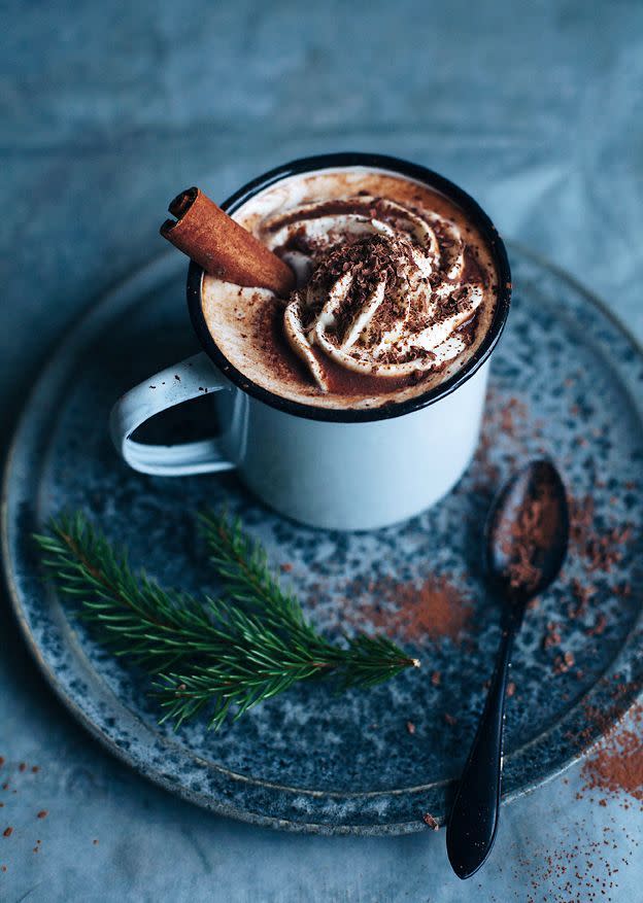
Is the cinnamon stick nearer than 150 millimetres to the camera or not? (Y/N)
N
The dark metal spoon: less than 200 millimetres from camera? (Y/N)
N
From this vantage point, how far off is the hot chocolate? Report lengths in millimetres. No need to be exact. Don't use digits.
three hundred sixty-one millimetres
